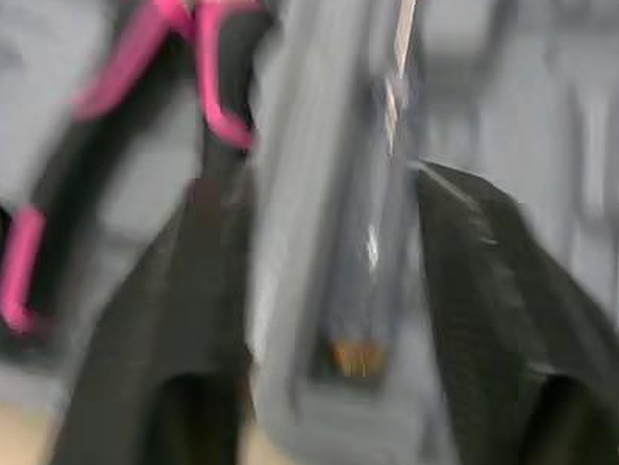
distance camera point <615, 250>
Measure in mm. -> Somewhere near 125 mm.
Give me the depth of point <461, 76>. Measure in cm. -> Estimated at 14.5 cm.
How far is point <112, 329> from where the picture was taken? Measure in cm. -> Point <112, 329> sits about 6.7 cm away.
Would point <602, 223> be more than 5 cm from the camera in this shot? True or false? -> true
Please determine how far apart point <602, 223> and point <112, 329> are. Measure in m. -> Straight line: 0.100 m.
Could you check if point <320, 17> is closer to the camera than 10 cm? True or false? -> false
